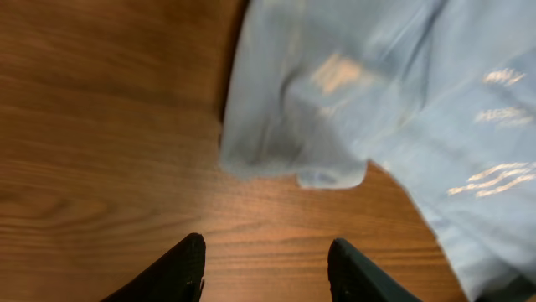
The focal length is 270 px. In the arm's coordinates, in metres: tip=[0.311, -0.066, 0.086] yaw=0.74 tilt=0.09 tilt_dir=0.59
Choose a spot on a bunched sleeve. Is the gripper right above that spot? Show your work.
Bunched sleeve: pixel (293, 151)
Going straight down, the gripper lands at: (256, 140)
Gap right in the picture ≈ 0.024 m
Gap up in the picture ≈ -0.007 m
Picture right, in the arm's axes = (cos(yaw), sin(yaw)) = (cos(0.74), sin(0.74)) = (0.738, 0.674)
Picture up, in the arm's axes = (-sin(yaw), cos(yaw)) = (-0.674, 0.738)
Move = gap right × picture right + gap up × picture up = 0.024 × (0.738, 0.674) + (-0.007) × (-0.674, 0.738) = (0.022, 0.011) m
Target = tip + move = (0.311, -0.066) + (0.022, 0.011) = (0.333, -0.055) m
Distance to move = √(0.022² + 0.011²) = 0.025 m
Lined up (within 0.02 m)? 0.025 ≥ 0.02, so no
